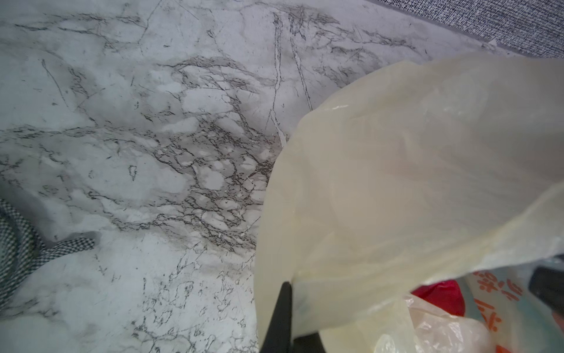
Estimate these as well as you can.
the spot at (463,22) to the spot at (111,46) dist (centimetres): 59
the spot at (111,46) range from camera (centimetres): 23
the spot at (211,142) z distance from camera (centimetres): 23
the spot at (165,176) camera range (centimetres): 21
